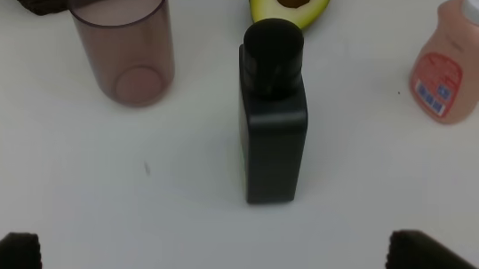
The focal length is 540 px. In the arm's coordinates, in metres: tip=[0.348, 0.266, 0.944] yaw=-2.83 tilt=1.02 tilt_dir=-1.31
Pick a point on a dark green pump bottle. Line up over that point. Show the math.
Dark green pump bottle: at (272, 132)
Where the gripper would land: below the picture
Offset right in the picture ≈ 0.049 m
Offset up in the picture ≈ 0.118 m
Picture right, in the arm's axes = (cos(yaw), sin(yaw)) = (cos(-2.83), sin(-2.83)) = (-0.952, -0.307)
Picture up, in the arm's axes = (-sin(yaw), cos(yaw)) = (0.307, -0.952)
Move = offset right × picture right + offset up × picture up = 0.049 × (-0.952, -0.307) + 0.118 × (0.307, -0.952) = (-0.010, -0.127) m
Target = tip + move = (0.348, 0.266) + (-0.010, -0.127) = (0.338, 0.139) m
Length of the move = √((-0.010)² + (-0.127)²) = 0.127 m
Lined up already (within 0.02 m)? 0.127 ≥ 0.02, so no
